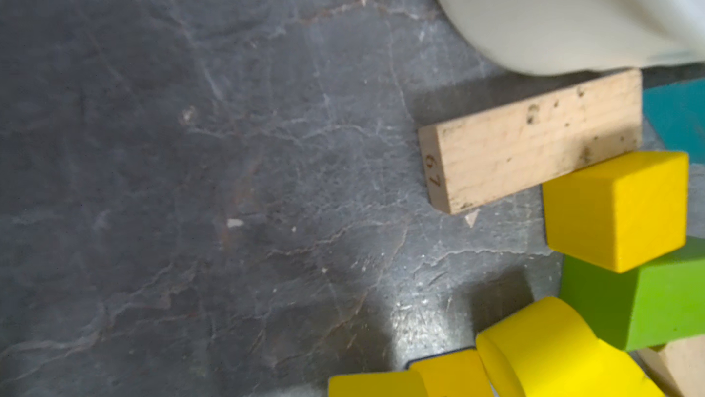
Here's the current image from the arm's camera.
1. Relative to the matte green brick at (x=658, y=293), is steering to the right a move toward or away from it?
toward
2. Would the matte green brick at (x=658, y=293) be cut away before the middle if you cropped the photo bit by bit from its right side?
yes
